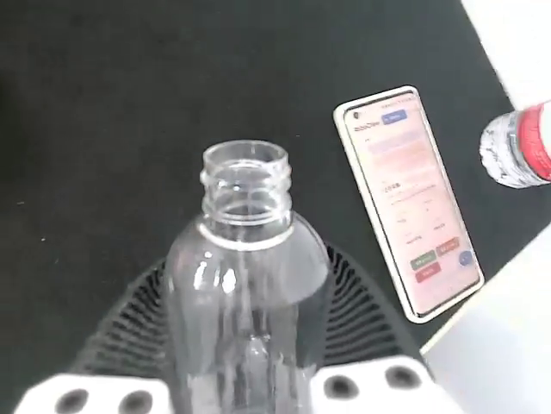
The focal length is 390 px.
Distance of the phone from the lens?
Answer:
28.6 centimeters.
What is the real-world size of the phone at its longest?
Answer:
16.5 centimeters.
